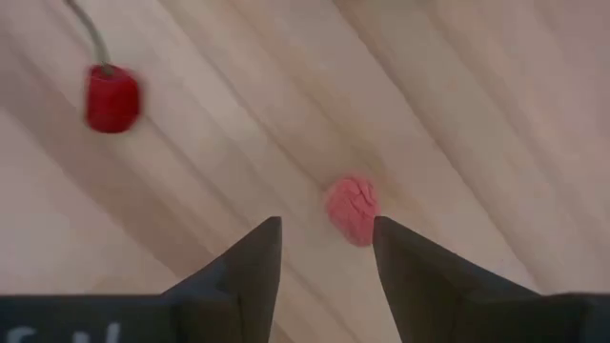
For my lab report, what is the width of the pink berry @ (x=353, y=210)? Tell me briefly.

roughly 2.4 cm

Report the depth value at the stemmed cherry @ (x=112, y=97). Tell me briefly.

Roughly 13.0 cm.

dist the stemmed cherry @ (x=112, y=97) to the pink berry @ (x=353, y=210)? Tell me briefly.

About 11.5 cm apart.

